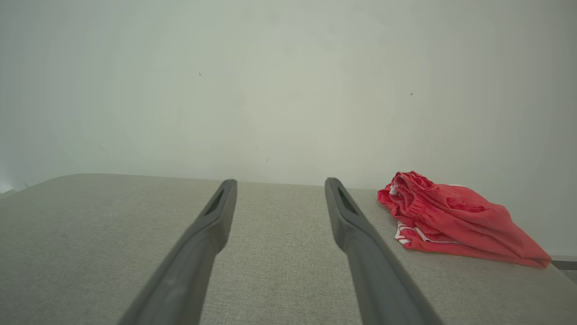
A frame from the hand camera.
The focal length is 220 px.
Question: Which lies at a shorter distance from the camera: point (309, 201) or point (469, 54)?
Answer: point (309, 201)

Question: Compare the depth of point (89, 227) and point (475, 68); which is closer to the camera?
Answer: point (89, 227)

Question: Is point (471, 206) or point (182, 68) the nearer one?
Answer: point (471, 206)

